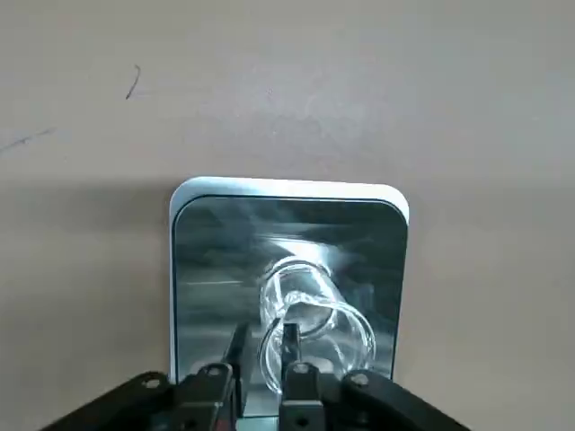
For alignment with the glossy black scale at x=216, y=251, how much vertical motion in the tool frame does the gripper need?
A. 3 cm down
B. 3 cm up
B.
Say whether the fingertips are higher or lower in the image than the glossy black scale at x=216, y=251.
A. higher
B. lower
B.
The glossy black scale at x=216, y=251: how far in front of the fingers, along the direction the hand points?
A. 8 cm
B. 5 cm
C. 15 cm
B.
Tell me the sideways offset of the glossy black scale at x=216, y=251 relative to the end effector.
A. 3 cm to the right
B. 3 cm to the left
B.
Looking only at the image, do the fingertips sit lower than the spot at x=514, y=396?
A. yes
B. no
B.
